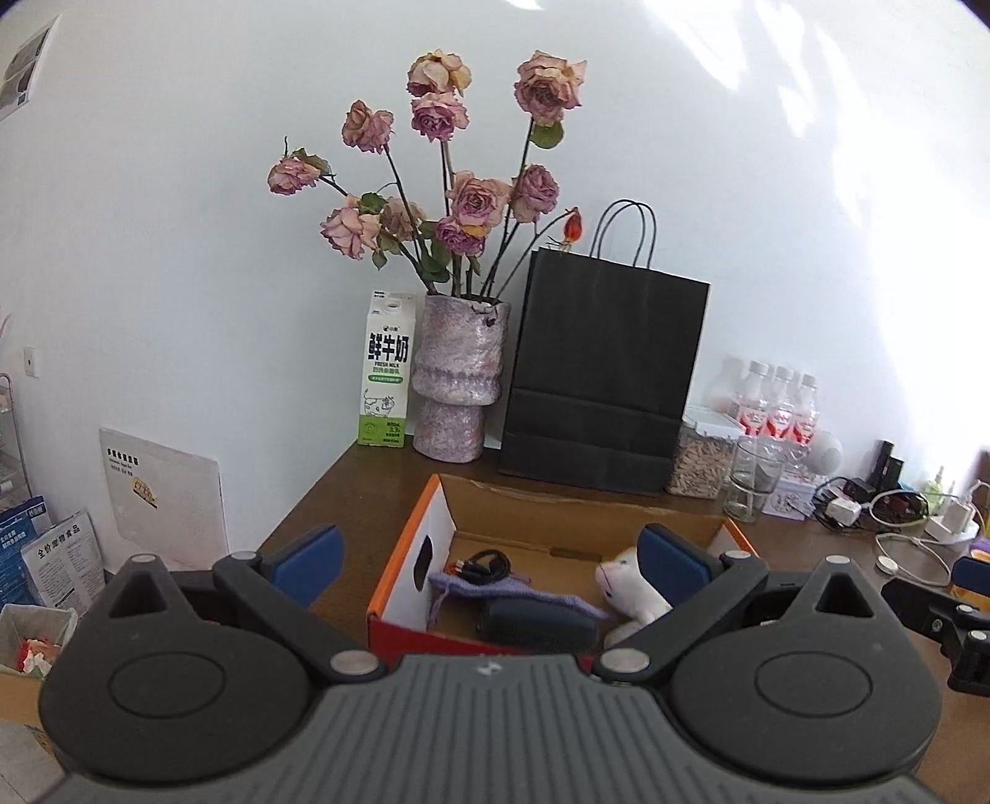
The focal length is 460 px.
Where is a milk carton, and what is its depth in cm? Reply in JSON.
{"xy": [387, 372], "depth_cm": 66.8}
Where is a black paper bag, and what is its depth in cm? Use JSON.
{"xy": [610, 336], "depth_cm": 62.5}
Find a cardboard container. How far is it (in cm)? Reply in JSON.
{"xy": [555, 540], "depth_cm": 48.6}
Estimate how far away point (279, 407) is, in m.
0.802
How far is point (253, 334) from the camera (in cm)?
76.7
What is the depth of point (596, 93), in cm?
61.0
